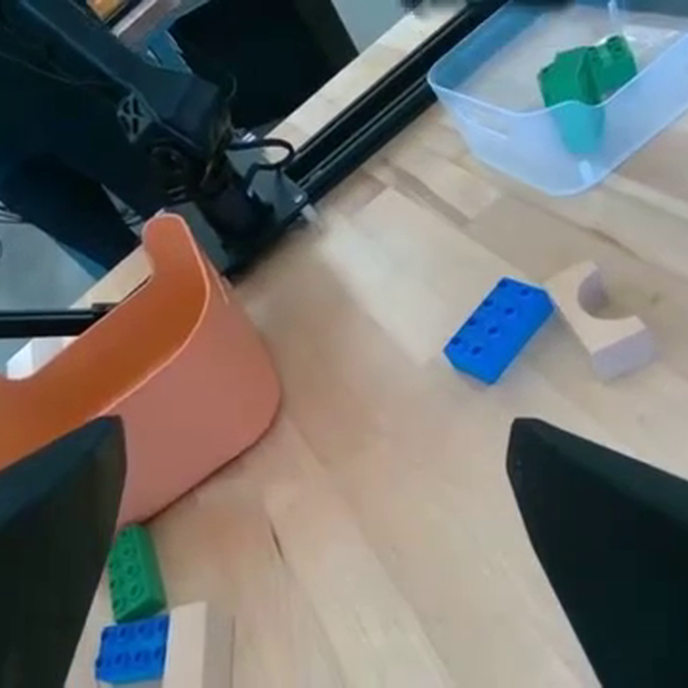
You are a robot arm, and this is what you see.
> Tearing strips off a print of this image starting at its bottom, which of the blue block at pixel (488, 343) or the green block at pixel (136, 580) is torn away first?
the green block
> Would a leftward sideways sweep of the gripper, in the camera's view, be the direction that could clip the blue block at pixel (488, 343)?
no
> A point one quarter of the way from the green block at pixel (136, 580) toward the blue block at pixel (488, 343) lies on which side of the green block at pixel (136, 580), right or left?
right
